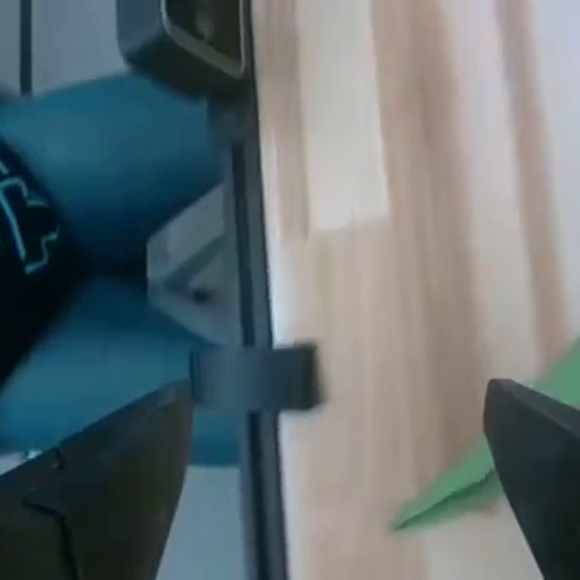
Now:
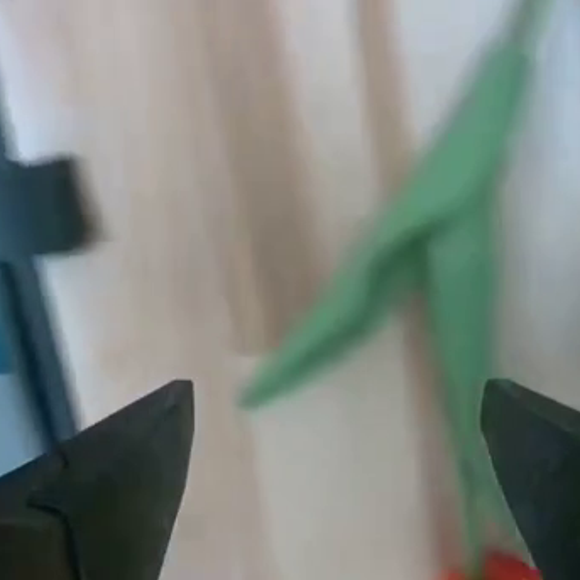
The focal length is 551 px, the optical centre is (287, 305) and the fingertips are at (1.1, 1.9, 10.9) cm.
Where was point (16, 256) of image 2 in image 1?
[263, 409]
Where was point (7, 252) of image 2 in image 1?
[258, 406]
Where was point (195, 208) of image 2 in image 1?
[398, 389]
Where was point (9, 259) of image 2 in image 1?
[258, 410]
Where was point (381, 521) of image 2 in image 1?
out of view
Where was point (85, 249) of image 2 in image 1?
[314, 409]
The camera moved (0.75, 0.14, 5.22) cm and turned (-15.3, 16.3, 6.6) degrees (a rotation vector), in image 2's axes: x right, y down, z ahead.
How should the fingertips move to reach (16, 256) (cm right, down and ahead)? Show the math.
Same point in image 1: (263, 409)
Lens distortion: small
Without the rotation = (263, 409) rotated by (15.3, -16.3, -6.6) degrees = (105, 273)
Shift in x = 105 − 16 = 89 px
Pixels from centre = 105 − 287 = -182 px
Depth = (focal length × move right − pixels from centre × move ahead) / shift = (551 × 0.75 − (-182) × 5.22) / 89 = (413.25 − (-950.04)) / 89 = 1363.29 / 89 = 15.3 cm
Right of the camera = (x − centre x) × depth / focal length = (16 − 287) × 15.3 / 551 = -7.5 cm
Down from the camera = (y − centre y) × depth / focal length = (256 − 305) × 15.3 / 551 = -1.4 cm
Offset = (right, down, depth) − fingertips = (-7.5, -1.4, 15.3) − (1.1, 1.9, 10.9) = (-8.6, -3.3, 4.4) cm
Would closing now pinch that exact spot? no
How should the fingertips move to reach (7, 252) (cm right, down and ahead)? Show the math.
Same point in image 1: (258, 406)
Lens distortion: small
Without the rotation = (258, 406) rotated by (15.3, -16.3, -6.6) degrees = (99, 271)
Shift in x = 99 − 7 = 92 px
Pixels from centre = 99 − 287 = -188 px
Depth = (focal length × move right − pixels from centre × move ahead) / shift = (551 × 0.75 − (-188) × 5.22) / 92 = (413.25 − (-981.36)) / 92 = 1394.61 / 92 = 15.2 cm
Right of the camera = (x − centre x) × depth / focal length = (7 − 287) × 15.2 / 551 = -7.7 cm
Down from the camera = (y − centre y) × depth / focal length = (252 − 305) × 15.2 / 551 = -1.5 cm
Offset = (right, down, depth) − fingertips = (-7.7, -1.5, 15.2) − (1.1, 1.9, 10.9) = (-8.8, -3.4, 4.3) cm
Would closing now pinch that exact spot? no
